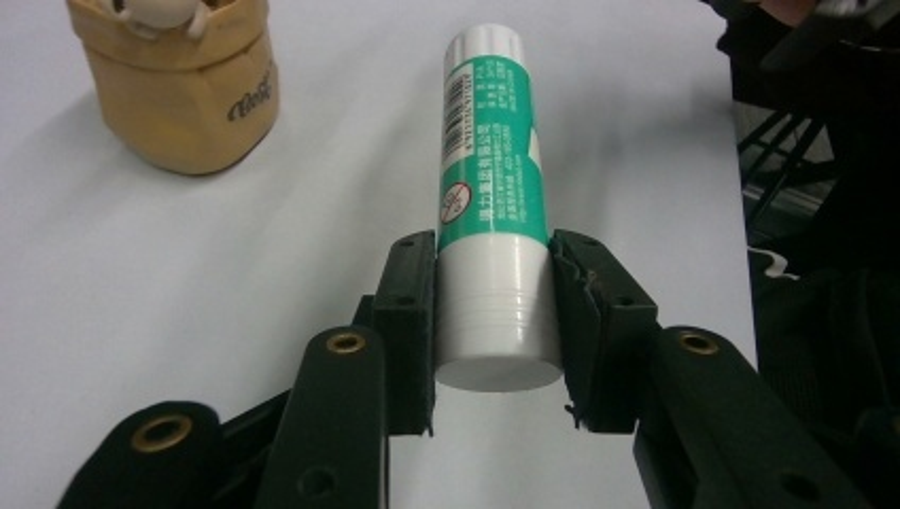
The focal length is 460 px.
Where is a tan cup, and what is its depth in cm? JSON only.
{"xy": [185, 90], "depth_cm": 19.2}
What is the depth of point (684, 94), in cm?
35.2
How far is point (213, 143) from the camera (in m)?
0.216
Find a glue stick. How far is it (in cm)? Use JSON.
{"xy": [495, 325], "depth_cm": 7.4}
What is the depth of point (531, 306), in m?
0.077
